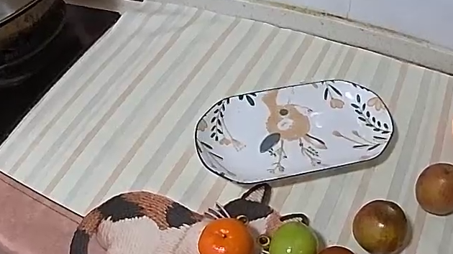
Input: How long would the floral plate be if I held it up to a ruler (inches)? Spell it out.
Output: eleven inches
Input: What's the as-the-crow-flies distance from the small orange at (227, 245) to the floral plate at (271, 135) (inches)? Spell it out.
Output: eight inches
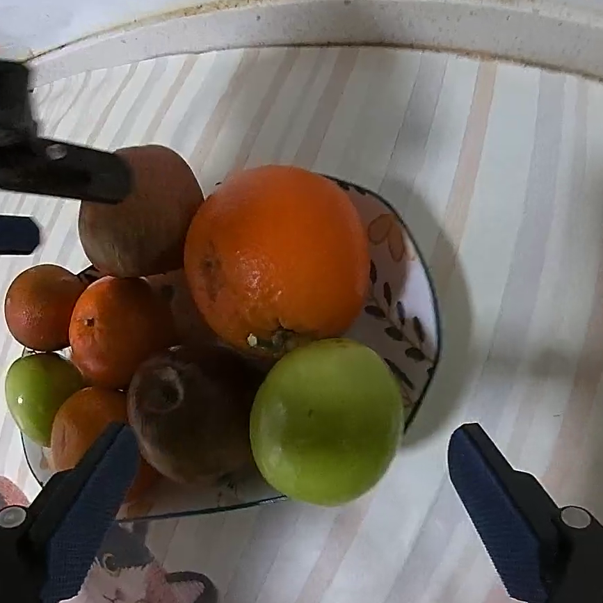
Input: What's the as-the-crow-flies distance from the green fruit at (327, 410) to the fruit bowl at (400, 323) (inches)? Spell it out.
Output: three inches
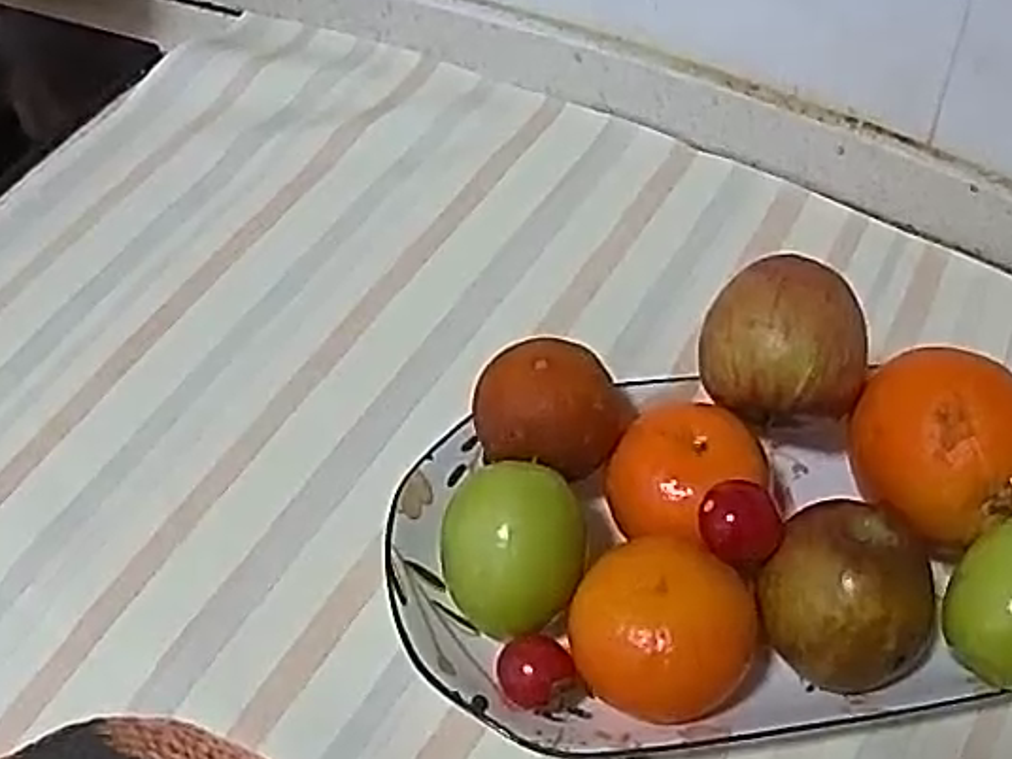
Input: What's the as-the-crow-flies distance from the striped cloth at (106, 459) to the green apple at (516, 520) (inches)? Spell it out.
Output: eight inches
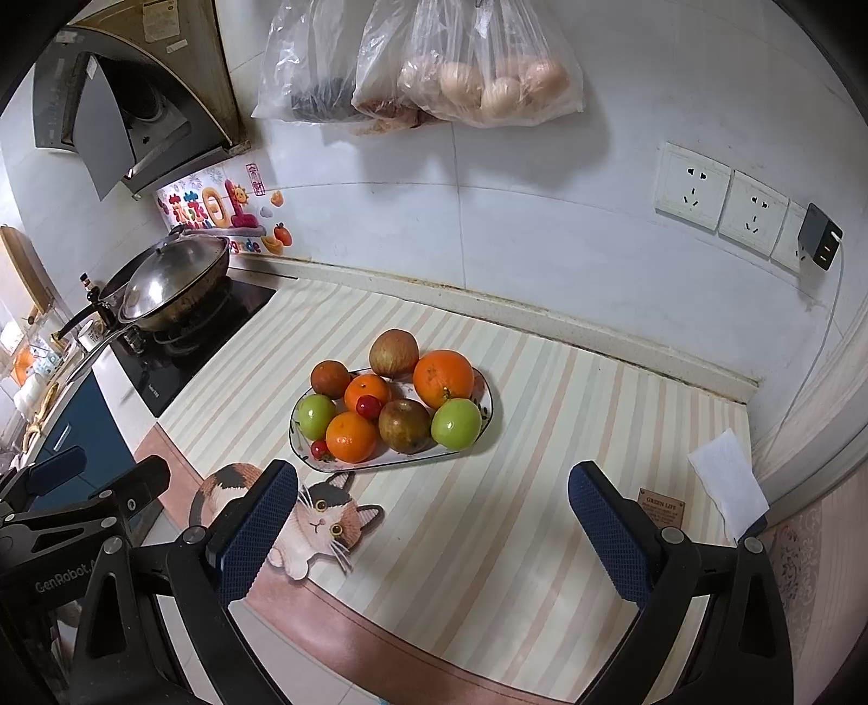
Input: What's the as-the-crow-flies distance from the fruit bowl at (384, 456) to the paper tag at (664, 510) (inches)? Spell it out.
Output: fifteen inches
